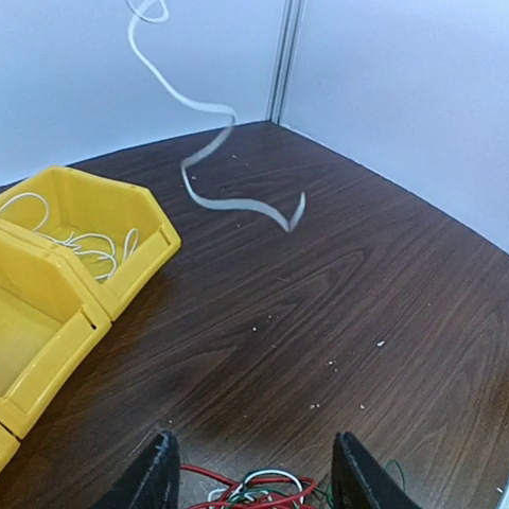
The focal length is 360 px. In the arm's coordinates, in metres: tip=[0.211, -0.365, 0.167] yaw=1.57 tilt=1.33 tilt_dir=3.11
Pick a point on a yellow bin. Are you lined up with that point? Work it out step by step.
Yellow bin: pixel (86, 204)
Going straight down, the gripper lands: below the image
Gap right in the image ≈ -0.175 m
Gap up in the image ≈ 0.285 m
Image right, in the arm's axes = (cos(yaw), sin(yaw)) = (cos(1.57), sin(1.57)) = (0.001, 1.000)
Image up, in the arm's axes = (-sin(yaw), cos(yaw)) = (-1.000, 0.001)
Move = gap right × image right + gap up × image up = -0.175 × (0.001, 1.000) + 0.285 × (-1.000, 0.001) = (-0.285, -0.175) m
Goal = tip + move = (0.211, -0.365) + (-0.285, -0.175) = (-0.074, -0.540) m
Length of the move = √((-0.285)² + (-0.175)²) = 0.334 m
Lined up (within 0.02 m)? 0.334 ≥ 0.02, so no
